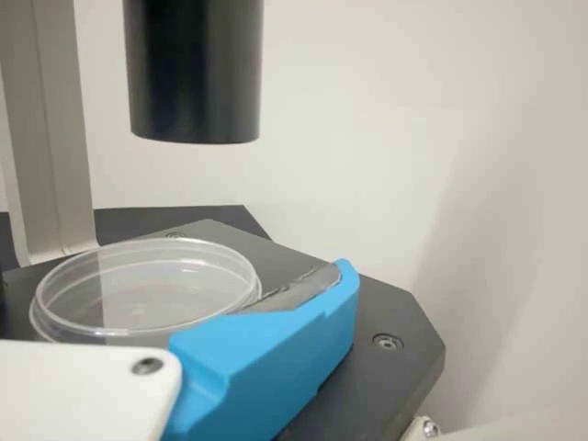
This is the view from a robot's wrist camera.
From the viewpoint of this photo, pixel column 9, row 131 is 213 mm away.
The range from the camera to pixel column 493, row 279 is 276 mm.
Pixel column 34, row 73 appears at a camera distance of 214 mm.
